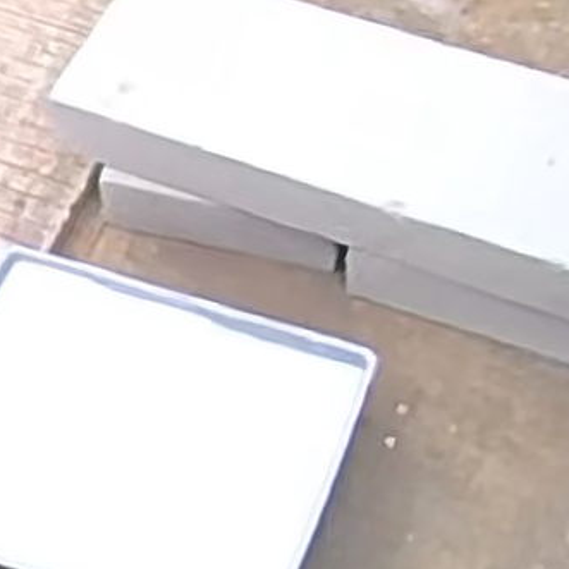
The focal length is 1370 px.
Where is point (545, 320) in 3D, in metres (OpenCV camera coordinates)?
(0.227, 0.031, 1.192)

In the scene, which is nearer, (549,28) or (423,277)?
(423,277)

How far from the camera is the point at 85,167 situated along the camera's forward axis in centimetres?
128.2

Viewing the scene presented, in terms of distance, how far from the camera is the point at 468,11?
58.05 inches

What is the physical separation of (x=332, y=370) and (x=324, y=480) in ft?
0.30

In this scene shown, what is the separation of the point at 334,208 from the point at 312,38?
16.6 cm

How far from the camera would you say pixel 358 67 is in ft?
3.96

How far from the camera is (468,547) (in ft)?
3.75

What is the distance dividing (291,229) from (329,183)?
0.09 meters

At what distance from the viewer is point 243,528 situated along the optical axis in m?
1.12

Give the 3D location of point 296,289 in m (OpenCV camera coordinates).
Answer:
(0.011, 0.005, 1.280)

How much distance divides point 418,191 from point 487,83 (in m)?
0.14

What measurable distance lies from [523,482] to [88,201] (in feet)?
1.54

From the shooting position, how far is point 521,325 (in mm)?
1211

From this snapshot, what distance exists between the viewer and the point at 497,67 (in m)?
1.23

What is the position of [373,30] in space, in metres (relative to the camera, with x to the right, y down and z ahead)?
(0.083, -0.235, 1.260)

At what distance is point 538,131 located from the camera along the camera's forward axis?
1164 mm

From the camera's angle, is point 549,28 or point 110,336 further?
point 549,28

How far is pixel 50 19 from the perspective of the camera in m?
1.42

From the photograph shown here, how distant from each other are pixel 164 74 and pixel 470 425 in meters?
0.41
